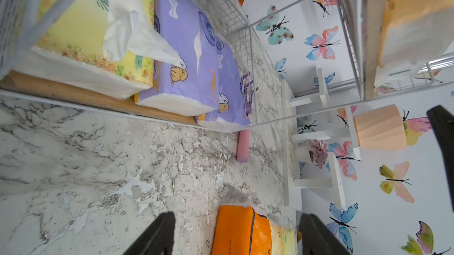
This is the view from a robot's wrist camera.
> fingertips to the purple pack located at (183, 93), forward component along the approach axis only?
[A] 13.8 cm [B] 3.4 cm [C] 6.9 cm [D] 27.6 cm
[A]
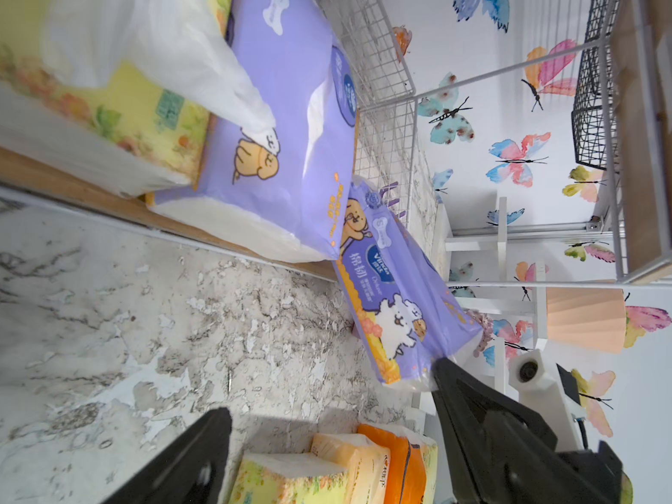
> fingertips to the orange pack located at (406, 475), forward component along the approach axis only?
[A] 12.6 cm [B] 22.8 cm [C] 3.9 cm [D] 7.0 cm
[A]
